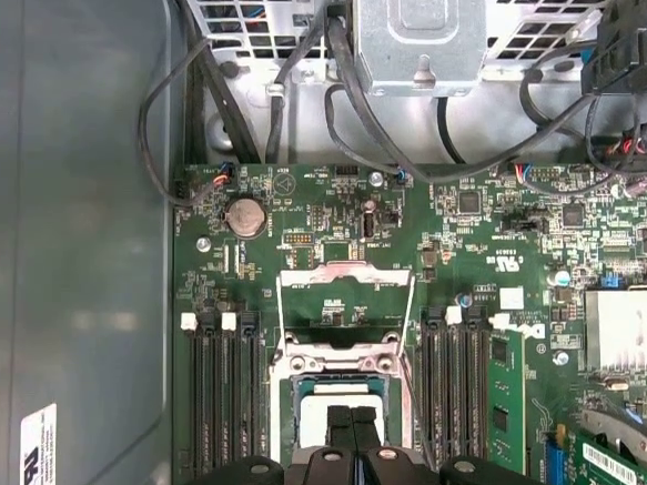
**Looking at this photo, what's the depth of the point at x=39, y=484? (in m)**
I'd say 0.127 m.

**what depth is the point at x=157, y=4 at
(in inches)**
I'd say 8.9 in.

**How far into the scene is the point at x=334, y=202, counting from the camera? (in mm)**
Around 243 mm.

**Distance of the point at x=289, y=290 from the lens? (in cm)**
23.8 cm, roughly.

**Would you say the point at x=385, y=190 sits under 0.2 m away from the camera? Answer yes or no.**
no

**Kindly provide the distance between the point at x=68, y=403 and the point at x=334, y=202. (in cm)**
Estimated: 15.5 cm.

